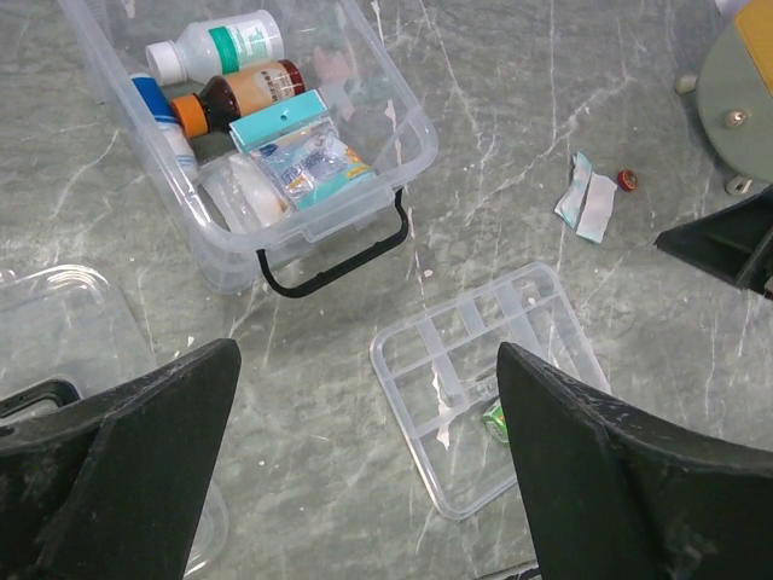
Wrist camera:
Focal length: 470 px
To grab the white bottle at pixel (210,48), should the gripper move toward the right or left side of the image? Left
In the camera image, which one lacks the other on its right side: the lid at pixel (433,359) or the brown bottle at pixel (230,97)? The lid
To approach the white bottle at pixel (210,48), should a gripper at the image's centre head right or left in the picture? Left
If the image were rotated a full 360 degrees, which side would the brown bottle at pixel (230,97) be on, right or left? Left
